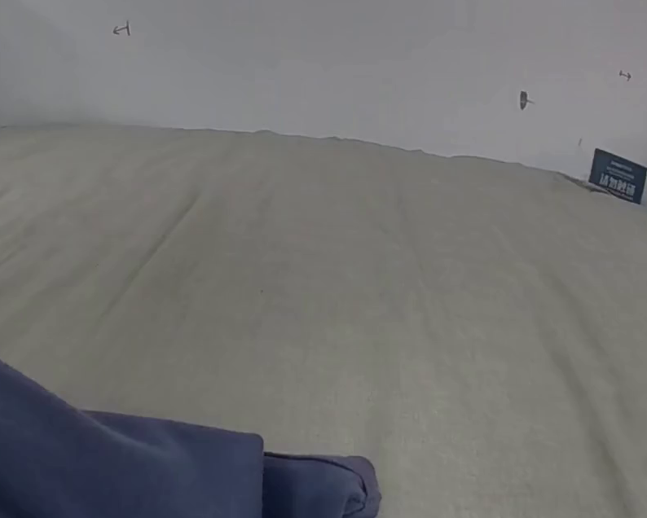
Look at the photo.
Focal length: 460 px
Q: The spot at <266, 111> from the spot at <217, 411>, distance in centimeters?
A: 103.7 cm
Q: The spot at <395, 488> from the spot at <24, 323>, distance in centimeters?
A: 19.8 cm
Q: The spot at <398, 182> from the spot at <411, 372>, distance in centimeters?
A: 41.5 cm
Q: Say whether the spot at <395, 488> sits closer to the lens than the spot at <411, 372> does.
A: yes
Q: Checking: how far is the spot at <266, 111> from my camera right now in centimeters?
A: 111.4 cm
